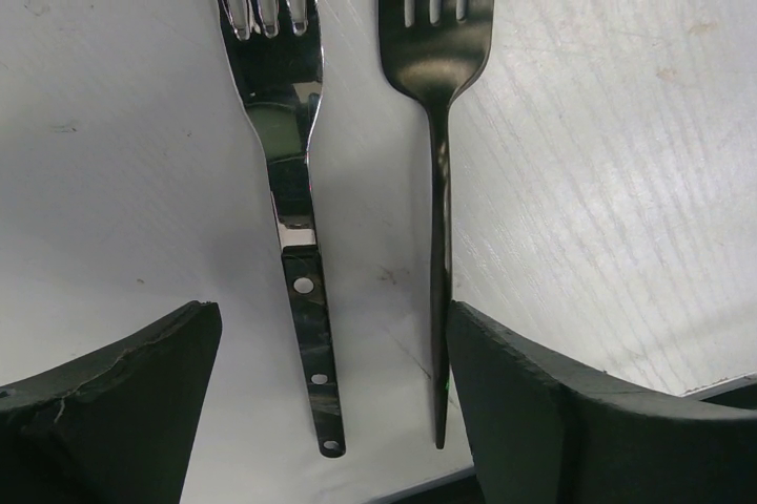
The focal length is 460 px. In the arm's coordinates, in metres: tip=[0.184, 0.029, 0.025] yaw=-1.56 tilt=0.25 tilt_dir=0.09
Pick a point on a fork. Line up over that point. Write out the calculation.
Fork: at (434, 49)
Going straight down, the gripper lands at: (330, 302)
Offset right in the picture ≈ 0.025 m
Offset up in the picture ≈ 0.078 m
Picture right, in the arm's axes = (cos(yaw), sin(yaw)) = (cos(-1.56), sin(-1.56)) = (0.011, -1.000)
Picture up, in the arm's axes = (-sin(yaw), cos(yaw)) = (1.000, 0.011)
Move = offset right · picture right + offset up · picture up = 0.025 · (0.011, -1.000) + 0.078 · (1.000, 0.011) = (0.078, -0.024) m
Goal = tip + move = (0.184, 0.029) + (0.078, -0.024) = (0.262, 0.005) m
Distance to move = √(0.078² + (-0.024)²) = 0.082 m
Already lined up (within 0.02 m)? 0.082 ≥ 0.02, so no
